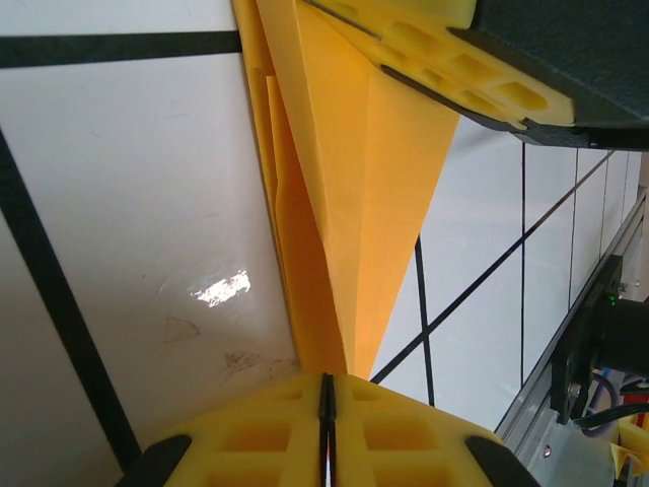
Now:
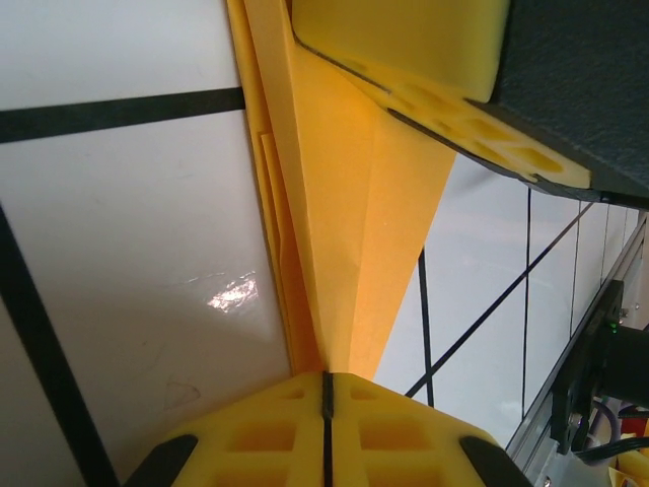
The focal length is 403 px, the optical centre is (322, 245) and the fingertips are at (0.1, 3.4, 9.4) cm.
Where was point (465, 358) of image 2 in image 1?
[463, 332]
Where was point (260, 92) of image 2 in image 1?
[258, 29]
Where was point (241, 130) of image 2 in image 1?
[235, 74]
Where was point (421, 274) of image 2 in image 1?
[417, 258]
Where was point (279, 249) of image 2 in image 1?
[275, 192]
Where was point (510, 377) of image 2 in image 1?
[508, 353]
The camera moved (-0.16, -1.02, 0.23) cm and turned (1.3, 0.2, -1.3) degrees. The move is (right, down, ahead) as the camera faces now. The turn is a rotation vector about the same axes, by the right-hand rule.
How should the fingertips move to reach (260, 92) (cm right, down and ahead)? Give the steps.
In image 1: (258, 29)
Lens distortion: small
With the camera's turn undone = (258, 29) rotated by (-1.3, -0.2, 1.3) degrees = (262, 39)
Disparity in y = 39 - 92 = -53 px
Pixels from centre = 39 - 245 = -206 px
Depth = (focal length * move down - pixels from centre * move ahead) / disparity = (403 * (-1.02) - (-206) * 0.23) / (-53) = (-411.06 - (-47.38)) / (-53) = -363.68 / (-53) = 6.9 cm
Right of the camera = (x - centre x) * depth / focal length = (260 - 322) * 6.9 / 403 = -1.1 cm
Down from the camera = (y - centre y) * depth / focal length = (92 - 245) * 6.9 / 403 = -2.6 cm
Offset = (right, down, depth) - fingertips = (-1.1, -2.6, 6.9) - (0.1, 3.4, 9.4) = (-1.2, -6.0, -2.5) cm
Would closing now pinch that exact spot? no
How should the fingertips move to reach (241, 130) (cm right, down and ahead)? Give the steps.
In image 1: (235, 74)
Lens distortion: small
With the camera's turn undone = (235, 74) rotated by (-1.3, -0.2, 1.3) degrees = (238, 83)
Disparity in y = 83 - 130 = -47 px
Pixels from centre = 83 - 245 = -162 px
Depth = (focal length * move down - pixels from centre * move ahead) / disparity = (403 * (-1.02) - (-162) * 0.23) / (-47) = (-411.06 - (-37.26)) / (-47) = -373.8 / (-47) = 8.0 cm
Right of the camera = (x - centre x) * depth / focal length = (241 - 322) * 8.0 / 403 = -1.6 cm
Down from the camera = (y - centre y) * depth / focal length = (130 - 245) * 8.0 / 403 = -2.3 cm
Offset = (right, down, depth) - fingertips = (-1.6, -2.3, 8.0) - (0.1, 3.4, 9.4) = (-1.7, -5.7, -1.4) cm
Would closing now pinch that exact spot? no
